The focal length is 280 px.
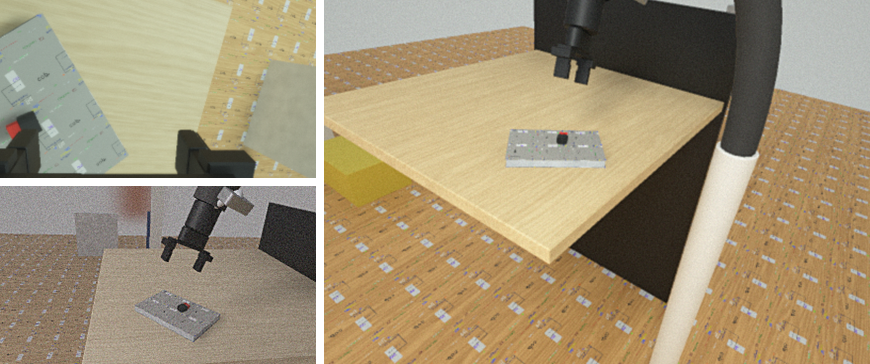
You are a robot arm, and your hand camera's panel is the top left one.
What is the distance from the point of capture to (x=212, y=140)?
180.4 centimetres

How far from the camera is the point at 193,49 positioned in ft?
1.23

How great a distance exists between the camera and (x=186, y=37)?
0.36 metres

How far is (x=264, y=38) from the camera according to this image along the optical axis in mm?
1813

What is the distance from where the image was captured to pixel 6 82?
0.25 meters

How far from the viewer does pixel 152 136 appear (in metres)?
0.37
